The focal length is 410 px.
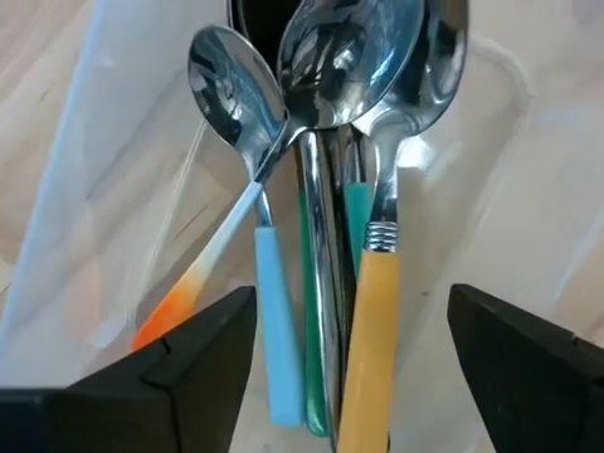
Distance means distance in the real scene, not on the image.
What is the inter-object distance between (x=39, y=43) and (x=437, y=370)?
0.212 metres

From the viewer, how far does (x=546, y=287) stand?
7.13 inches

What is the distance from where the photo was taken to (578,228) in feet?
0.578

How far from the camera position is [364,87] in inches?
4.89

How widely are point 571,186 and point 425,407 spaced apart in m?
0.120

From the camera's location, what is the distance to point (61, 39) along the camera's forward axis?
152 millimetres

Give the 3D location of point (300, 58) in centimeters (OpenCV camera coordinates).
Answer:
(0.0, -5.2, 12.7)

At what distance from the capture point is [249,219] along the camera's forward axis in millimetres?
168

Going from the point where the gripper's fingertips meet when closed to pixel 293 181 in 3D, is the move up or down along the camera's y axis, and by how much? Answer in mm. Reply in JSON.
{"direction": "up", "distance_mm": 38}

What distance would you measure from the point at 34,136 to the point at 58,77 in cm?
2.4

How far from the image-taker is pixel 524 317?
82mm

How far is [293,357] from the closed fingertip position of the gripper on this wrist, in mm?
49

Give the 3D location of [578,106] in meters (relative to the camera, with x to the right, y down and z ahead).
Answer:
(0.116, -0.050, 0.166)

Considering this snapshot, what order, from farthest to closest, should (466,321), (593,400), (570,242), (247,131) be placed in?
(570,242), (247,131), (466,321), (593,400)

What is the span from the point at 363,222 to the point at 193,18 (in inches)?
3.89

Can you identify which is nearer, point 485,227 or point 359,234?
point 359,234

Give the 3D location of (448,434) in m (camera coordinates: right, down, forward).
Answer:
(0.072, 0.102, 0.194)

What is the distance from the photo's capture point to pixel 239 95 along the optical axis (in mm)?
130

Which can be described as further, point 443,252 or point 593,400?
point 443,252

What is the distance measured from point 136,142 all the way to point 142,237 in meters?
0.038

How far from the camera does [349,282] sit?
0.140 metres

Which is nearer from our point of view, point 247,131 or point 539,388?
point 539,388

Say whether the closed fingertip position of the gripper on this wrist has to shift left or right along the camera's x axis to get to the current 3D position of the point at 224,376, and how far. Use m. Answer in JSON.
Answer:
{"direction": "left", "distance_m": 0.029}

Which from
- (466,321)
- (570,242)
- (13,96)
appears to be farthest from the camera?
(570,242)

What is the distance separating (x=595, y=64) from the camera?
0.533 feet

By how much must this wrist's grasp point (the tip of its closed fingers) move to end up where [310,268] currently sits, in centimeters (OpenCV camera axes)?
(-1.1, -0.5, 3.5)

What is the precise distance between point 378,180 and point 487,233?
7.3 centimetres
